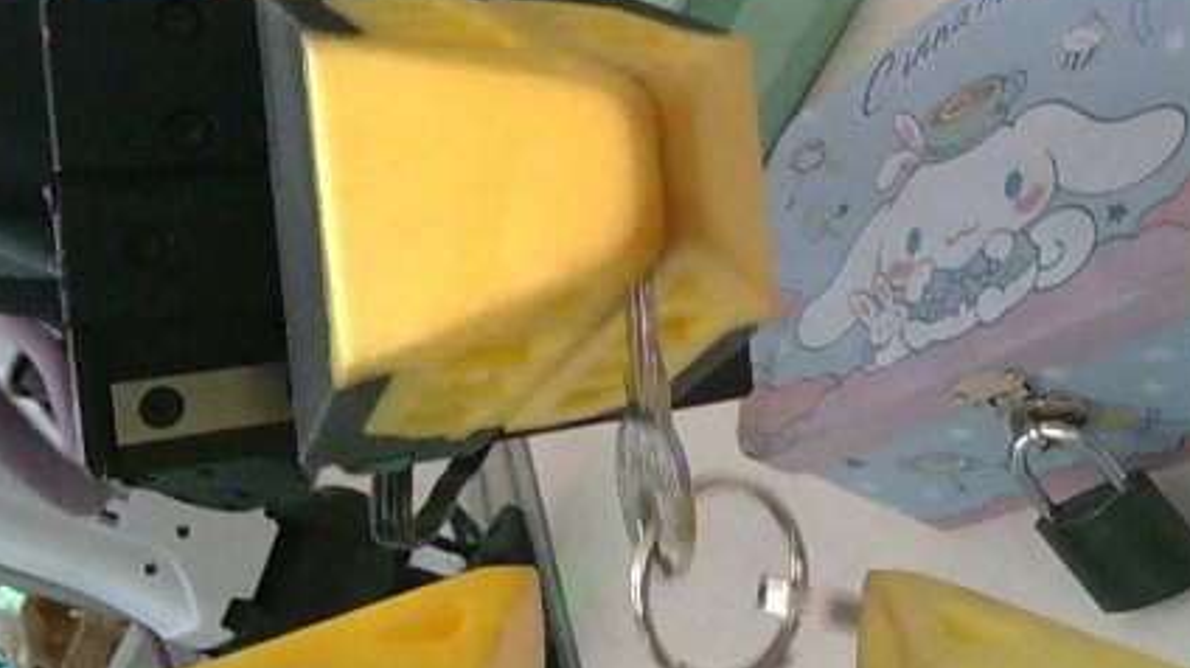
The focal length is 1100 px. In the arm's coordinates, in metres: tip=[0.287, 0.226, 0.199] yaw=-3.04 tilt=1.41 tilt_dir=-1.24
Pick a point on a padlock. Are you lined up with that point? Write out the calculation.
Padlock: pixel (1118, 534)
Going straight down, the gripper lands: below the image
Gap right in the image ≈ -0.055 m
Gap up in the image ≈ 0.098 m
Image right, in the arm's axes = (cos(yaw), sin(yaw)) = (cos(-3.04), sin(-3.04)) = (-0.995, -0.101)
Image up, in the arm's axes = (-sin(yaw), cos(yaw)) = (0.101, -0.995)
Move = gap right * image right + gap up * image up = -0.055 * (-0.995, -0.101) + 0.098 * (0.101, -0.995) = (0.065, -0.092) m
Target = tip + move = (0.287, 0.226) + (0.065, -0.092) = (0.352, 0.134) m
Distance to move = sqrt(0.065^2 + (-0.092)^2) = 0.113 m
Lined up (within 0.02 m)? 0.113 >= 0.02, so no
